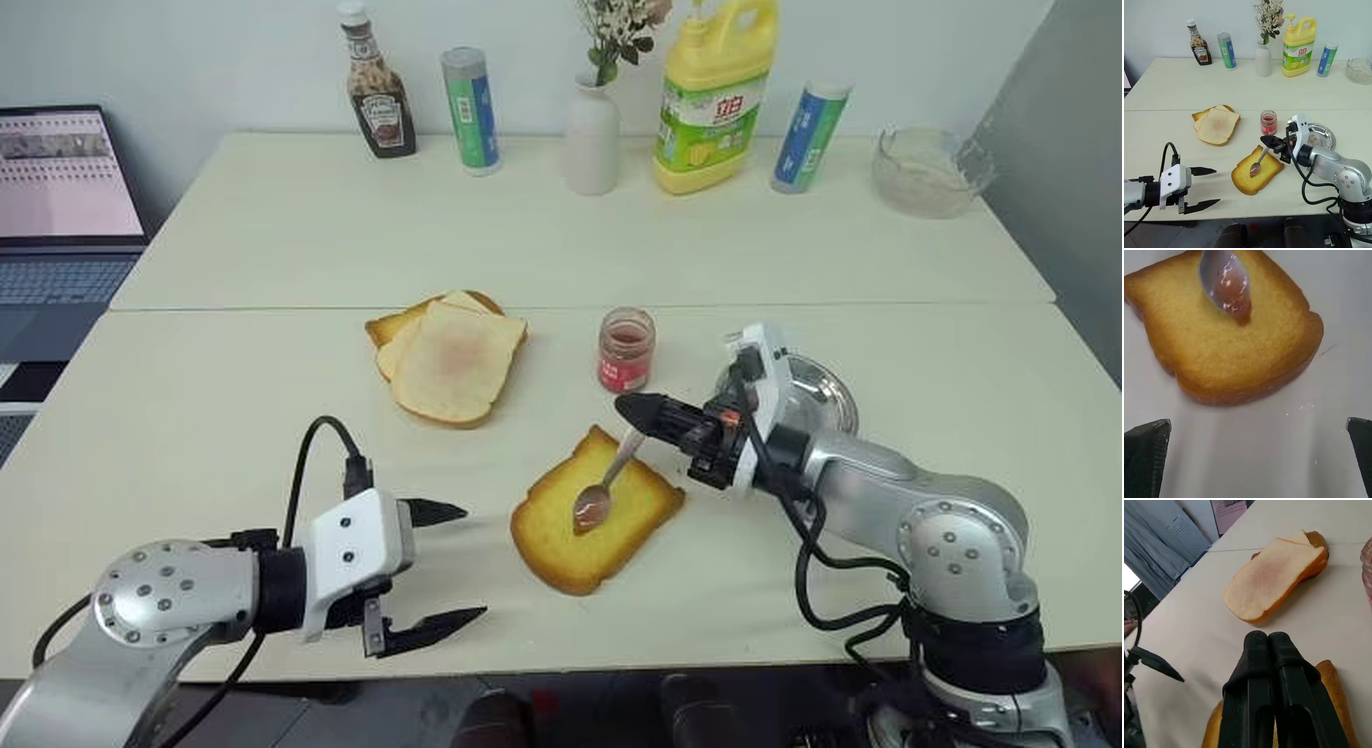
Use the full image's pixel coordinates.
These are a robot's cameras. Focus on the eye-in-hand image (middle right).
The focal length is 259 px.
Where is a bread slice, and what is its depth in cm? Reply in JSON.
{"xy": [1225, 344], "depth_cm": 15.4}
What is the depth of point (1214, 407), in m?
0.158
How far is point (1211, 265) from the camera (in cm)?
14.3
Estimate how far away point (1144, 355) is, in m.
0.179
